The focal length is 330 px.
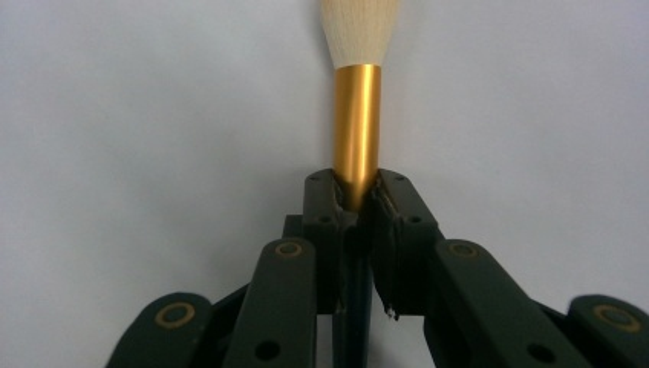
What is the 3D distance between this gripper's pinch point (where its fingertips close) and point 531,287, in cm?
6.8

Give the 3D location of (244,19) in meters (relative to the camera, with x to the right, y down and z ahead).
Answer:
(-0.025, -0.053, 0.106)

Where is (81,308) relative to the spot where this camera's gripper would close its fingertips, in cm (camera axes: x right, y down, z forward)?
(-9.3, 3.5, 0.3)

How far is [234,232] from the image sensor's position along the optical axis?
0.112 metres

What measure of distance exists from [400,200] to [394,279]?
0.019 m

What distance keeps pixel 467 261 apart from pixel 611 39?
0.096m

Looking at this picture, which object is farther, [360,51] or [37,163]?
[37,163]

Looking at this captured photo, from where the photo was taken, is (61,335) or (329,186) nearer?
(329,186)

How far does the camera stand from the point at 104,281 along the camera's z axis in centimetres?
11.4

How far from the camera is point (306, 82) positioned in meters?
0.107

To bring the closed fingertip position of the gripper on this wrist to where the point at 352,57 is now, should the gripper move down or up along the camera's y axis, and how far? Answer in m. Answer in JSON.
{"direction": "up", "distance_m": 0.039}

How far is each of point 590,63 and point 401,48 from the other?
0.199 ft

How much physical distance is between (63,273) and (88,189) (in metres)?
0.031

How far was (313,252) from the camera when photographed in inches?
2.73

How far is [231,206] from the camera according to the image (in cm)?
11.1

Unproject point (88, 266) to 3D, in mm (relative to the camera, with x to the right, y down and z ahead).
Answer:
(-81, 28, 113)

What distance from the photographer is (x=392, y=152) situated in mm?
109

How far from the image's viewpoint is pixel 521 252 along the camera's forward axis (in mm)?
111

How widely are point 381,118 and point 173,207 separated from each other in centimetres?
7.5

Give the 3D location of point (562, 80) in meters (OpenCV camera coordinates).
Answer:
(0.077, -0.034, 0.106)

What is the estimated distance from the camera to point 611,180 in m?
0.109

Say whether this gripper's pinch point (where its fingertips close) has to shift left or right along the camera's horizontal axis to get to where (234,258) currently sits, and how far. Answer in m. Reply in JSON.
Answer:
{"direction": "left", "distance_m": 0.039}

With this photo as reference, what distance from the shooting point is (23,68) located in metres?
0.108

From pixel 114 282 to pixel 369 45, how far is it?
0.369 feet
